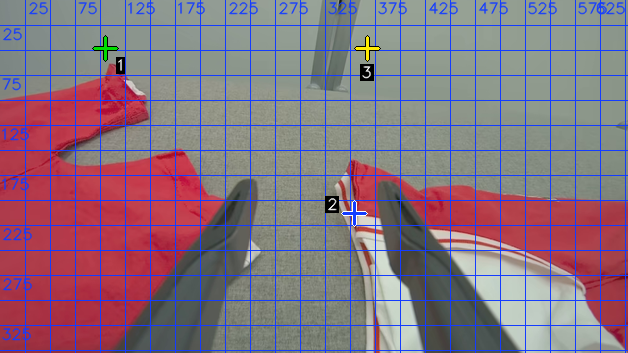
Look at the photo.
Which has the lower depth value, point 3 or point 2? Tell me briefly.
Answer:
Comparing point 3 with point 2, the nearer to the camera is point 2.
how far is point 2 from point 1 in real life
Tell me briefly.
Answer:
The actual distance between point 1 and point 2 is close to 27.3 inches.
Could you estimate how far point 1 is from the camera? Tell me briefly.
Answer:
The depth of point 1 is 24.7 inches.
